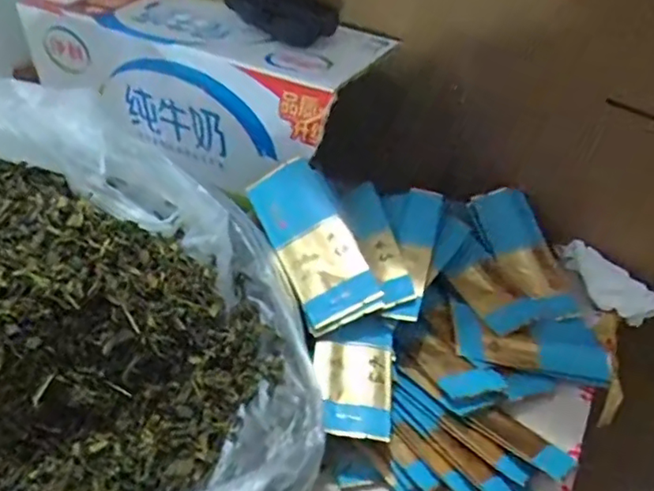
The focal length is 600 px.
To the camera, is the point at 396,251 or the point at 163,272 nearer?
the point at 163,272

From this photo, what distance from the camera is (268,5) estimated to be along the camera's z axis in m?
0.514

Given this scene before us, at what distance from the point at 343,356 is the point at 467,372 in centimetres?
9.8

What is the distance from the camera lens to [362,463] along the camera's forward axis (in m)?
0.423

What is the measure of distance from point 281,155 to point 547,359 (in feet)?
0.879

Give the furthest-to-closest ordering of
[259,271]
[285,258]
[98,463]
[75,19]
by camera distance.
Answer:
[75,19] > [285,258] > [259,271] > [98,463]

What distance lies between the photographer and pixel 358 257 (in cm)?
44.4

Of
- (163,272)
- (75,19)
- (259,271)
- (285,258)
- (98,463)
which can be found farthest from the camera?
(75,19)

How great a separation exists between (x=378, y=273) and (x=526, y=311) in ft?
0.466

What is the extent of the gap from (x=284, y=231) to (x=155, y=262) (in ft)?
0.410

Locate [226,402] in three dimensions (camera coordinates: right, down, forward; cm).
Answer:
(-5.9, 9.3, 35.4)

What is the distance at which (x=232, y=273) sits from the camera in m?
0.395

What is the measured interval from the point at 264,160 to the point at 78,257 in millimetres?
234

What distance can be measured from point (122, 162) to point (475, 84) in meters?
0.317

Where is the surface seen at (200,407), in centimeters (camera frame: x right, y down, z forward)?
(-7.4, 9.4, 34.9)

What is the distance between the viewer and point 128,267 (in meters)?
0.332

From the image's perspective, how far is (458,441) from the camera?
412 mm

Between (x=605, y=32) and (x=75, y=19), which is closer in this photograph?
(x=605, y=32)

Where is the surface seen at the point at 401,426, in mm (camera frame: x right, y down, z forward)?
(52, 125, 419)

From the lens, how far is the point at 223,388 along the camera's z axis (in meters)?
0.355

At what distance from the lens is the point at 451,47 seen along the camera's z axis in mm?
491

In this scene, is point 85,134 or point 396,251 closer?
point 85,134

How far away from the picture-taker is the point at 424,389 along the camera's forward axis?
17.40 inches
